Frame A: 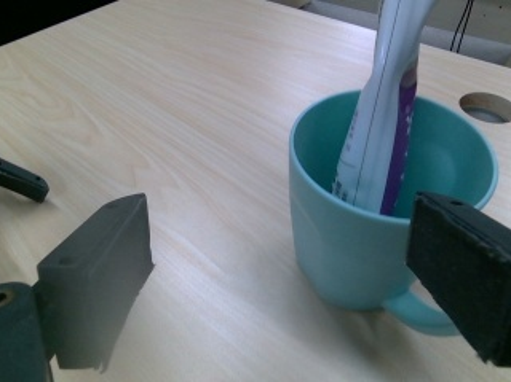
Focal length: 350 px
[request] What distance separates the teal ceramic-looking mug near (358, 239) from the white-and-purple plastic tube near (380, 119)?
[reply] 5.6 centimeters
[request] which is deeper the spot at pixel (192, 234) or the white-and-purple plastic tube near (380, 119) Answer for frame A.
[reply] the spot at pixel (192, 234)
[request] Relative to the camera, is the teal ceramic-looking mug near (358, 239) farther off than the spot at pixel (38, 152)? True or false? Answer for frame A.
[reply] false
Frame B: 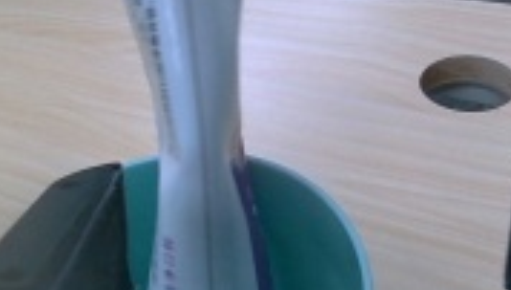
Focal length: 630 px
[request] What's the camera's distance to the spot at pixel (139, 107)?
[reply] 35.5 centimeters
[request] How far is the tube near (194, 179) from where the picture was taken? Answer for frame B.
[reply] 10.2 centimeters
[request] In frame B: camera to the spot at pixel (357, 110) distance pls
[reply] 32.6 centimeters
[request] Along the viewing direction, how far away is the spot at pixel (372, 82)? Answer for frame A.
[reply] 15.2 centimeters
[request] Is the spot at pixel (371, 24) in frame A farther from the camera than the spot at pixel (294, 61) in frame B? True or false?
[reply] true
